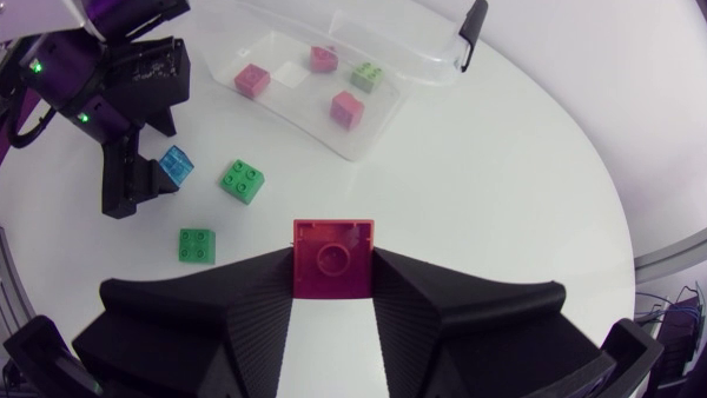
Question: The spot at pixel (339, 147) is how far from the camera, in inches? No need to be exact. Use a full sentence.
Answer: The camera is separated from the spot at pixel (339, 147) by 11 in.

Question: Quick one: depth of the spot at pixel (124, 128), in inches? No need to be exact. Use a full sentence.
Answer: The distance from the camera to the spot at pixel (124, 128) is 5 in.

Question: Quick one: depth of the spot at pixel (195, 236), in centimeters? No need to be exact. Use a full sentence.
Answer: From the viewpoint of this photo, the spot at pixel (195, 236) is 21 cm away.

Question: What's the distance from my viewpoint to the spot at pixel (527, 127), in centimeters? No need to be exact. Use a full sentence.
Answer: The z-distance from the camera to the spot at pixel (527, 127) is 38 cm.

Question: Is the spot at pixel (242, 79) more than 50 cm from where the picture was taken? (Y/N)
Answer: N

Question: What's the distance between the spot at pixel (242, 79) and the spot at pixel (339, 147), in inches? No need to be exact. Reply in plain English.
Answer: Straight-line distance, the spot at pixel (242, 79) to the spot at pixel (339, 147): 5 in.

